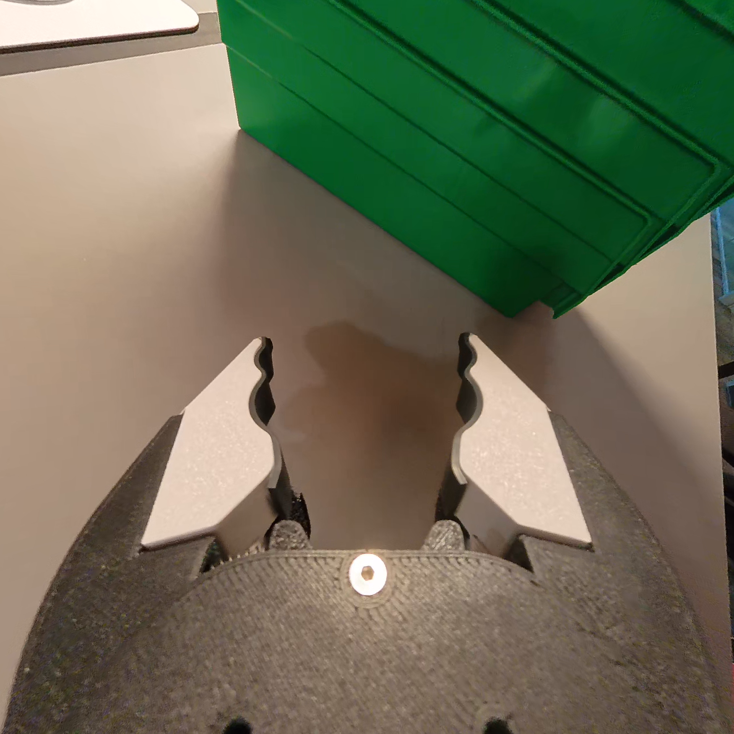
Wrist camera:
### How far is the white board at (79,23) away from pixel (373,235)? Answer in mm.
roughly 281 mm

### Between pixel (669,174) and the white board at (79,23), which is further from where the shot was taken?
The white board at (79,23), I'd say.

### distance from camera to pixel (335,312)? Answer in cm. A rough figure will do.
It's 20 cm away.

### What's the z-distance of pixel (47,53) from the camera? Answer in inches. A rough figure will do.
9 in from the camera.

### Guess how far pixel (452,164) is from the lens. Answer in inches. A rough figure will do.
About 7 in.

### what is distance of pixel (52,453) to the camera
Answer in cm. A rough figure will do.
Somewhere near 12 cm.

